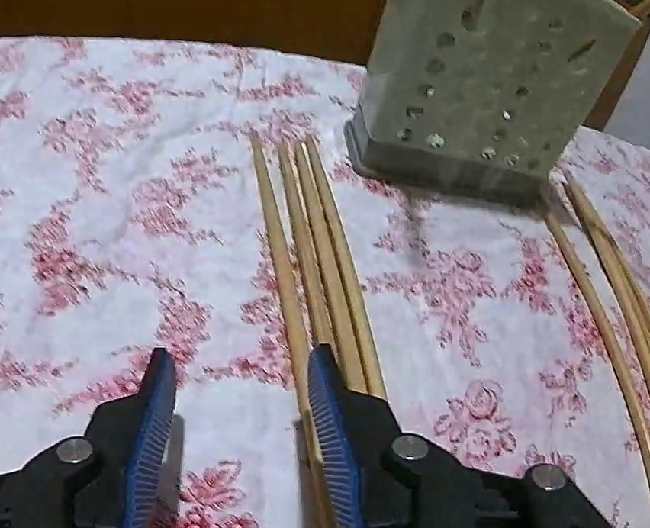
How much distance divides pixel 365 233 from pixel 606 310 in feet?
0.515

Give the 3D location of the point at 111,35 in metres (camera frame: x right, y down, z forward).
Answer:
(-0.623, -0.695, 1.197)

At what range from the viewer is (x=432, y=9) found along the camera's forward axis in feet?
0.617

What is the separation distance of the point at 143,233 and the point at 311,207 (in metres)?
0.082

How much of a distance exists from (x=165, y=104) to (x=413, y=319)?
0.622ft

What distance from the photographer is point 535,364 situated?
0.202m

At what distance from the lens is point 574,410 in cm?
19.1

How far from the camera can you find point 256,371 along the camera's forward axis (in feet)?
0.538

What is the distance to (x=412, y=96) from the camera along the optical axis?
22.6 centimetres

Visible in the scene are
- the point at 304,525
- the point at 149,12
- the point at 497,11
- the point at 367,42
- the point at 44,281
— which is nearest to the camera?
the point at 304,525

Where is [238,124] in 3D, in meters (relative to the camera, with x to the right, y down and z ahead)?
(-0.049, -0.081, 0.264)

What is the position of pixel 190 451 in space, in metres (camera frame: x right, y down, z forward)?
(-0.041, 0.060, 0.138)

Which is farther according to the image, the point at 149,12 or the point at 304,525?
the point at 149,12

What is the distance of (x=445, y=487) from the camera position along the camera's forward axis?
72 mm

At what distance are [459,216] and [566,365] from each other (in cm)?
10.3

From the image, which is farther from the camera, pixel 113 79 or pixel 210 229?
pixel 113 79

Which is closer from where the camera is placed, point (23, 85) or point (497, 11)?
point (497, 11)

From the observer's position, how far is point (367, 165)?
0.260m

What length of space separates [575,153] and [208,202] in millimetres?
346

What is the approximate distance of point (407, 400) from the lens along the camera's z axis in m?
0.173

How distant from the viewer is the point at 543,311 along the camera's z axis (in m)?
0.227

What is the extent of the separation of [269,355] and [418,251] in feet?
0.321

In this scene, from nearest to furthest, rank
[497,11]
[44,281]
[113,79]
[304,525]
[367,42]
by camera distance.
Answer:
1. [304,525]
2. [44,281]
3. [497,11]
4. [113,79]
5. [367,42]
